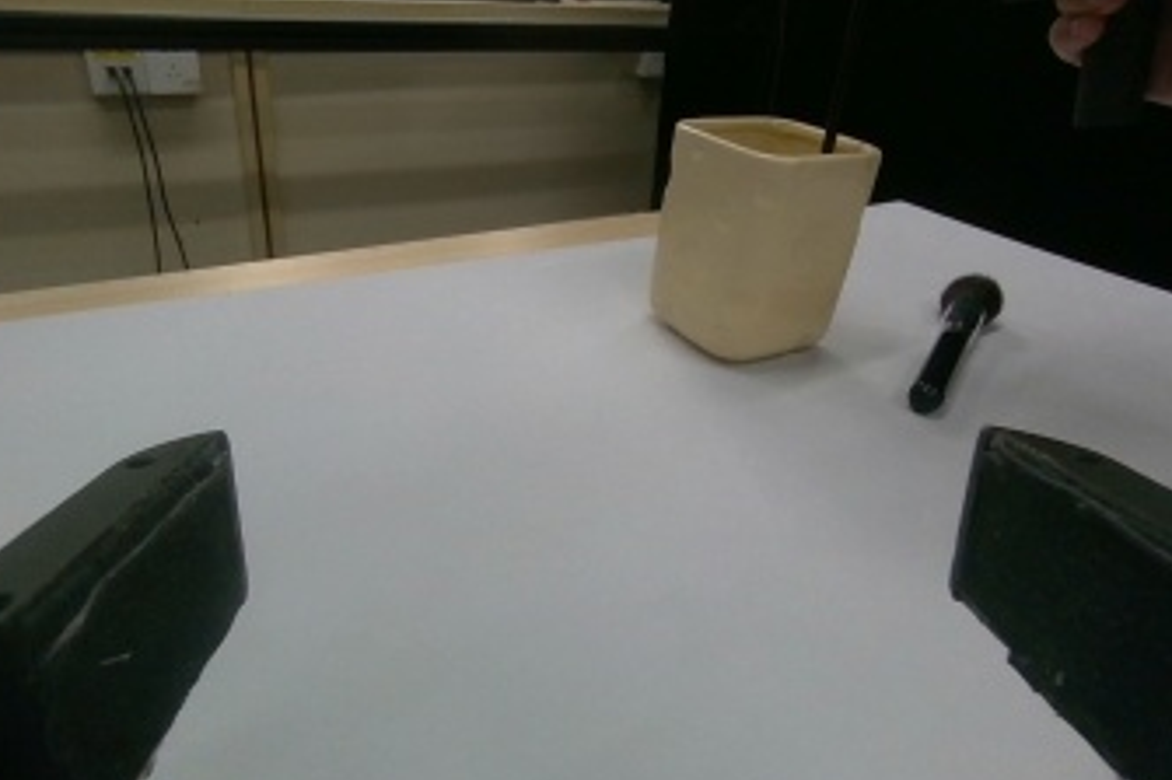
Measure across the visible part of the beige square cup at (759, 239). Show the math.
Physical size ≈ 9.4 cm
Opposite edges: (663, 223), (849, 255)
Apparent size = sqrt((849 - 663)^2 + (255 - 223)^2) = 189 px
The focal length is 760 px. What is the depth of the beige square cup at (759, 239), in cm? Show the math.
Distance from the camera = focal length * physical size / apparent size = 760 * 9.4 / 189 = 37.8 cm
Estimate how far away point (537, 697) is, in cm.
21.5
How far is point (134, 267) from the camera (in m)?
1.406
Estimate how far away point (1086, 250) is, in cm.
92.4
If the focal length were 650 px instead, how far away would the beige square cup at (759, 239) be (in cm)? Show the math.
Distance from the camera = focal length * physical size / apparent size = 650 * 9.4 / 189 = 32.3 cm
